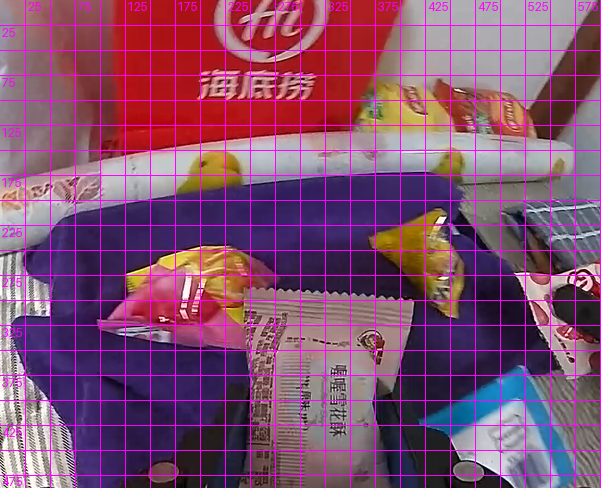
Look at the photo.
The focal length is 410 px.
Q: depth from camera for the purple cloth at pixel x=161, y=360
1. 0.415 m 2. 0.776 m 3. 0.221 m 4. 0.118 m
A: 3
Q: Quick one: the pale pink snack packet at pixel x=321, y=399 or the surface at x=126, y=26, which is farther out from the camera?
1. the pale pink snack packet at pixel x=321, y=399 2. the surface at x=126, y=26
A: 2
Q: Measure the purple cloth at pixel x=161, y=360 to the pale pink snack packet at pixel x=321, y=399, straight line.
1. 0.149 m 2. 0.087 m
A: 1
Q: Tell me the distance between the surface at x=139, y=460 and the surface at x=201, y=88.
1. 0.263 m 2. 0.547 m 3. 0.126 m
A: 1
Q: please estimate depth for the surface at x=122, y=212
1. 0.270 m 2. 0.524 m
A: 1
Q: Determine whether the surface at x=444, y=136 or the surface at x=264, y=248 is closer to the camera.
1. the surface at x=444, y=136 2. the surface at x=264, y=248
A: 2
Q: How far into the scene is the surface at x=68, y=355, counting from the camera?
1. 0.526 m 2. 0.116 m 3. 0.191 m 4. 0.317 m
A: 3
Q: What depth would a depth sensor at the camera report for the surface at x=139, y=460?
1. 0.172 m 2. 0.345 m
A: 1
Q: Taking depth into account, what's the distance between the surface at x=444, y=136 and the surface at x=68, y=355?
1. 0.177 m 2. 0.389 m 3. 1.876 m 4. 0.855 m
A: 2
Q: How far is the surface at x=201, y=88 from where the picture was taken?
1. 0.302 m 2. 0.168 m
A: 1
